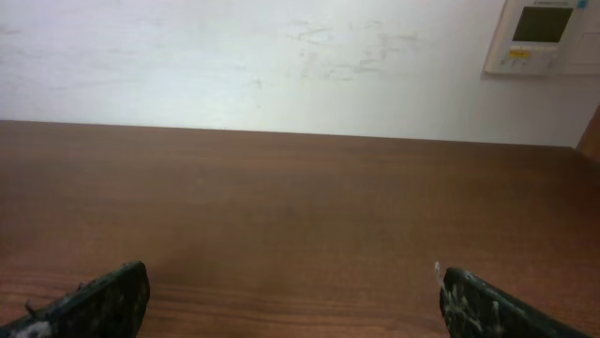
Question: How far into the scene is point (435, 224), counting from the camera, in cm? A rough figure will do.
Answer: about 39 centimeters

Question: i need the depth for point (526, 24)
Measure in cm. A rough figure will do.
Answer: about 51 centimeters

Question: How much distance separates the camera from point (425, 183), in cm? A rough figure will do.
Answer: about 47 centimeters

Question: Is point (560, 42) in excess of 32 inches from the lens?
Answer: nope

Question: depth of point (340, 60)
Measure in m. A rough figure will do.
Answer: about 0.56 meters

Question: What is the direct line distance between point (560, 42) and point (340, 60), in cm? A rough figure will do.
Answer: about 37 centimeters

